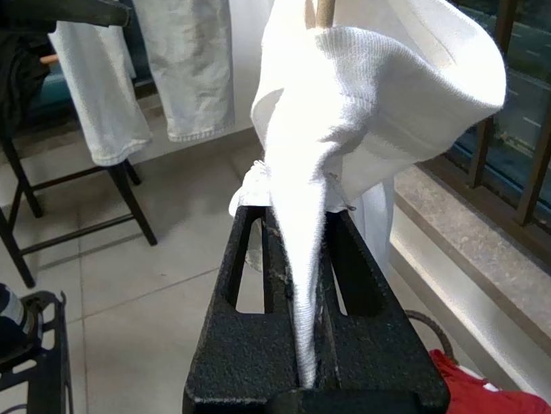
3D dist pixel (57, 275) to pixel (169, 51) = 86.3 cm
pixel (57, 275) z distance from camera = 140.6 cm
camera-nearest of pixel (169, 51) and pixel (142, 283) = Pixel (169, 51)
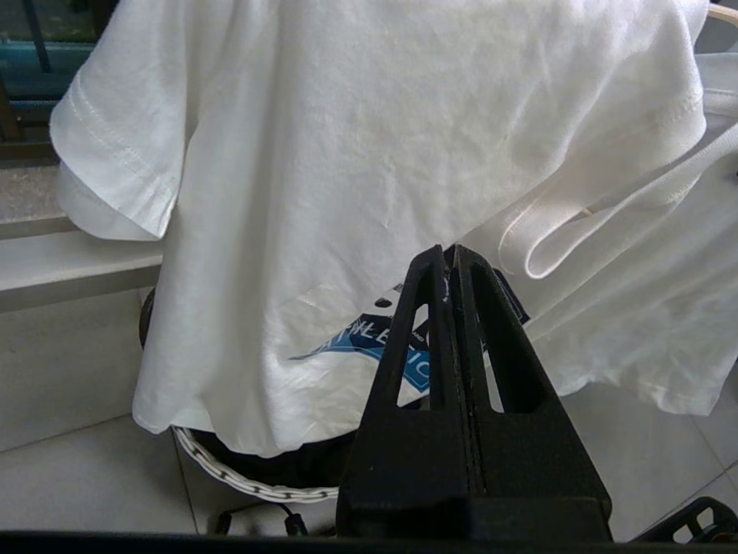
3D dist pixel (650, 185) to pixel (109, 365) = 96.1 cm
pixel (650, 185) z distance from camera = 22.8 cm
camera-nearest of pixel (630, 144) and pixel (560, 228) = Pixel (630, 144)
